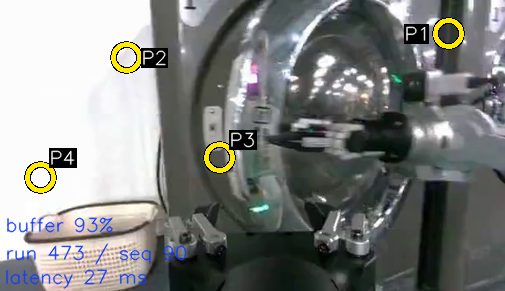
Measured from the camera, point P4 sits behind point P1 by 18.7 inches.
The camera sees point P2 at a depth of 45.7 inches.
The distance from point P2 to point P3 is 36.5 inches.
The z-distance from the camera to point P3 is 19.9 inches.
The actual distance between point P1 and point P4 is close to 61.4 inches.
